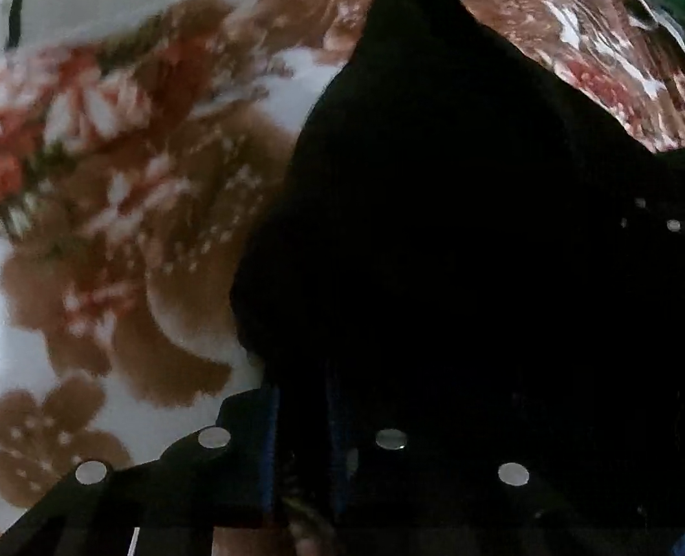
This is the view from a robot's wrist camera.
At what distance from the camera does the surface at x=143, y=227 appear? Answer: I'd say 19.2 cm.
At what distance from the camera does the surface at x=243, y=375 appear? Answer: I'd say 17.0 cm.
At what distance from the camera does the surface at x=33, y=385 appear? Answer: I'd say 14.7 cm.
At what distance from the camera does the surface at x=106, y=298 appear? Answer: I'd say 17.3 cm.
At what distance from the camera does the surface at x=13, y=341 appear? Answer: I'd say 15.2 cm.
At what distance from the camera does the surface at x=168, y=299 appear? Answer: I'd say 17.9 cm.
